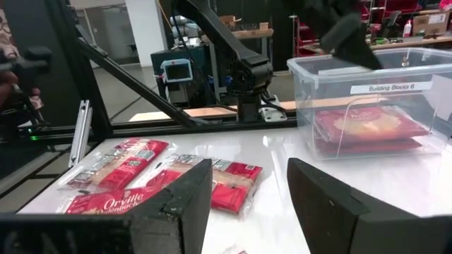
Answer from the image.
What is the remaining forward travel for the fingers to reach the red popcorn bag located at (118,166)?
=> 0.251 m from the fingertips.
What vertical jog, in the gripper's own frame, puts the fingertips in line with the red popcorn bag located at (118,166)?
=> It's 0.146 m down.
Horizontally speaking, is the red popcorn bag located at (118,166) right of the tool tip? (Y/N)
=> N
